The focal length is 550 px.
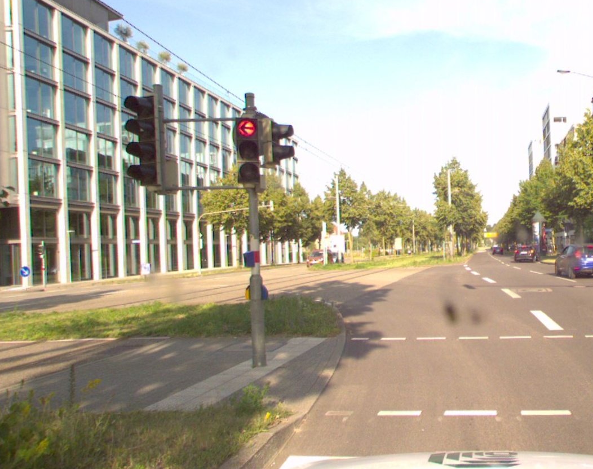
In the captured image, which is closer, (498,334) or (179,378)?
(179,378)

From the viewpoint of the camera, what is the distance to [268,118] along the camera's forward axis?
26.0 ft

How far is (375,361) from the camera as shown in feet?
24.0

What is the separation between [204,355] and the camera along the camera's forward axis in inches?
341

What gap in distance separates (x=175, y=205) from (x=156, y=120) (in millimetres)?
69211

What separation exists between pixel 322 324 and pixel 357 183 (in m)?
51.3

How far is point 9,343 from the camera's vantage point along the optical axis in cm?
1125

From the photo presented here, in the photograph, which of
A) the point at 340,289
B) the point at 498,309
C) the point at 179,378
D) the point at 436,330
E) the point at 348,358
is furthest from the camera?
the point at 340,289

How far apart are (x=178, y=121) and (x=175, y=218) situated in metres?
68.6

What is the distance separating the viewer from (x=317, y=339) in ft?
30.2

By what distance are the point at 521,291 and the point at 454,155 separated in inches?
1738

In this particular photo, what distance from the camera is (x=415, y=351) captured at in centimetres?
771

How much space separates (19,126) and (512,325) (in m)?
52.1

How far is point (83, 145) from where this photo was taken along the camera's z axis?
61.7m

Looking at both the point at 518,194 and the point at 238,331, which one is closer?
the point at 238,331

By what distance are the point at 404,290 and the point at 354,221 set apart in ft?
142

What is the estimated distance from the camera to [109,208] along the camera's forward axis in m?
63.4

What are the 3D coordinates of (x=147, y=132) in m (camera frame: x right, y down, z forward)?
(-1.65, -1.21, 7.46)

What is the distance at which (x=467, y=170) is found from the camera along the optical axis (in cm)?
5719

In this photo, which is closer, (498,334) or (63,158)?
(498,334)

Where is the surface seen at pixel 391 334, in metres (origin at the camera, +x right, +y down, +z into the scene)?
(1.62, 1.70, 9.29)

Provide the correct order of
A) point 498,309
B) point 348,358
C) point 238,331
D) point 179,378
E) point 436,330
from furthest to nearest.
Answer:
point 498,309
point 238,331
point 436,330
point 348,358
point 179,378

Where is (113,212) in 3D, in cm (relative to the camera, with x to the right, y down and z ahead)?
(-1735, -212, 6427)
